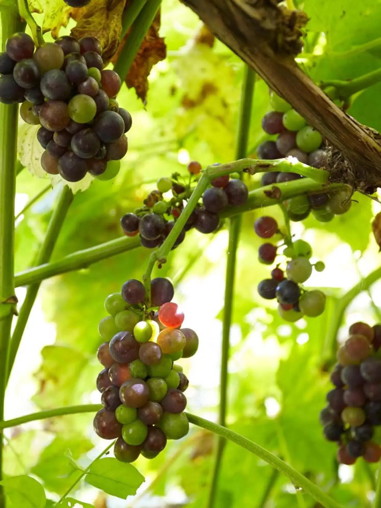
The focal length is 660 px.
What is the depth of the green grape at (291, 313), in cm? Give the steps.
Endpoints: (277, 309), (303, 316)
Actual span ~ 2.7 cm
Span in the image = sqrt((303 - 277)**2 + (316 - 309)**2) = 27 px
Distance from the camera = focal length * actual span / span in the image = 660 * 2.7 / 27 = 66.0 cm
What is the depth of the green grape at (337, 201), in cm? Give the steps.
Endpoints: (339, 189), (339, 215)
Actual span ~ 2.3 cm
Span in the image = 215 - 189 = 26 px
Distance from the camera = focal length * actual span / span in the image = 660 * 2.3 / 26 = 58.4 cm
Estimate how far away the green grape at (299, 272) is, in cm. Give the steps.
Endpoints: (299, 256), (299, 283)
Actual span ~ 2.6 cm
Span in the image = 283 - 256 = 27 px
Distance from the camera = focal length * actual span / span in the image = 660 * 2.6 / 27 = 63.6 cm
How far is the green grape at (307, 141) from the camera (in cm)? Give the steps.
Endpoints: (308, 125), (308, 153)
Actual span ~ 2.5 cm
Span in the image = 153 - 125 = 28 px
Distance from the camera = focal length * actual span / span in the image = 660 * 2.5 / 28 = 58.9 cm
